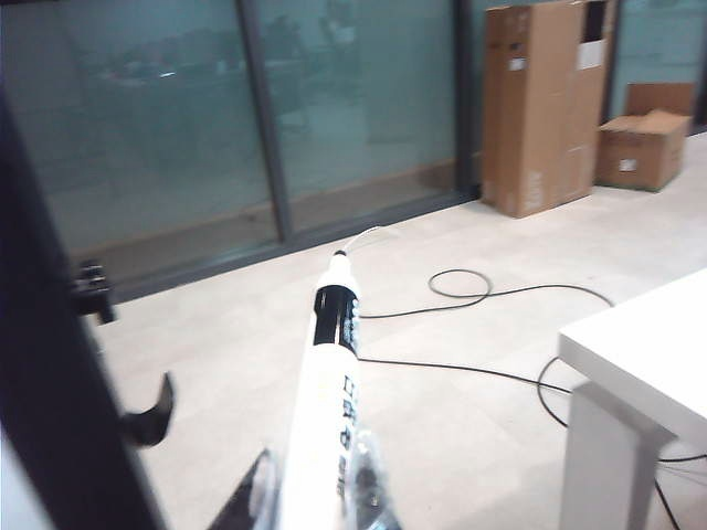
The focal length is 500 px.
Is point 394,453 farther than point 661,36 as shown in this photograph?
No

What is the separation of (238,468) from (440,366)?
0.655 meters

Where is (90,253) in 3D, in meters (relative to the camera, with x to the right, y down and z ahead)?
(-1.045, -0.039, 1.956)

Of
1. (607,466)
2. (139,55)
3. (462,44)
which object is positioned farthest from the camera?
(462,44)

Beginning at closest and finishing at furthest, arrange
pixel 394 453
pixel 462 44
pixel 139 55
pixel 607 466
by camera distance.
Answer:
pixel 607 466 < pixel 394 453 < pixel 139 55 < pixel 462 44

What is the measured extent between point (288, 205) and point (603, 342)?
199.4cm

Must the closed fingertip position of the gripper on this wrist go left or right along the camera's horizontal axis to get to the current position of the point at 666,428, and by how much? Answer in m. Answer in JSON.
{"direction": "right", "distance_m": 0.214}

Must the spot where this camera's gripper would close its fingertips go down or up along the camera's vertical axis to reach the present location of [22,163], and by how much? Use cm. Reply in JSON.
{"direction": "up", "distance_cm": 6.5}

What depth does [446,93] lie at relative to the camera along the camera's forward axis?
246.3cm

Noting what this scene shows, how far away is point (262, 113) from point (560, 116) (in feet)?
4.495

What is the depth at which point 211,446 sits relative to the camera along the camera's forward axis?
1323mm

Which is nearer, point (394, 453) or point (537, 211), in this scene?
point (394, 453)

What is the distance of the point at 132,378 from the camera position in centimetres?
162.2

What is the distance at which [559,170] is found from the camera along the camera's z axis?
8.146 ft

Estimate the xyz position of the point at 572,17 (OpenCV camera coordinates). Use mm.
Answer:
(920, -1064, 2179)

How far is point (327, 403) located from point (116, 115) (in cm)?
202.1

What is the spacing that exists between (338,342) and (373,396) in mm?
1366

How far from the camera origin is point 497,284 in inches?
78.49

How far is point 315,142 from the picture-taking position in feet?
7.354

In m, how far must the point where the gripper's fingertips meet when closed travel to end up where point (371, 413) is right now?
1.338

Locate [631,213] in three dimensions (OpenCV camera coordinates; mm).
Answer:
(1362, -250, 2533)

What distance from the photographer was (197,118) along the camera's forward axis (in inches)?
77.70

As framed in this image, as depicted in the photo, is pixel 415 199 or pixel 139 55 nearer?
pixel 139 55

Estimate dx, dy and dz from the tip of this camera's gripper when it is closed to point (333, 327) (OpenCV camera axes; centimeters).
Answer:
(0.2, -2.0, 3.5)

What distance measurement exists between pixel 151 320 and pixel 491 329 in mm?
1269

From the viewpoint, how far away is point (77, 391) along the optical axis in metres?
0.164

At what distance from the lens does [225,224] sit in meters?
2.178
